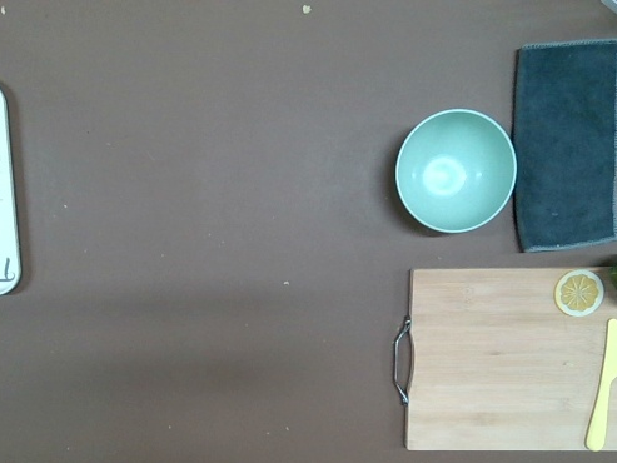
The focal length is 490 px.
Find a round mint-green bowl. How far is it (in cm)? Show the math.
Position in the image: (457, 162)
Edges: (412, 214), (499, 127)
Span in pixels = sqrt((499 - 412)^2 + (214 - 127)^2) = 123 px
Actual span: about 13.2 cm
Distance = focal length * actual span / span in pixels = 490 * 13.2 / 123 = 52.6 cm
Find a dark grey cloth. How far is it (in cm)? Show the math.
Position in the image: (566, 134)
Edges: (565, 247), (569, 41)
Span in pixels = sqrt((569 - 565)^2 + (247 - 41)^2) = 206 px
Actual span: about 23.7 cm
Distance = focal length * actual span / span in pixels = 490 * 23.7 / 206 = 56.4 cm
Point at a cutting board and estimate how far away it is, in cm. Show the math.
Position in the image: (504, 376)
Edges: (541, 269), (541, 449)
Span in pixels = 449 - 269 = 180 px
Actual span: about 23.5 cm
Distance = focal length * actual span / span in pixels = 490 * 23.5 / 180 = 64.0 cm
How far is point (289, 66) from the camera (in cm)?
56.8
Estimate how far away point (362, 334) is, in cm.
61.7
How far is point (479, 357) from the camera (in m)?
0.61
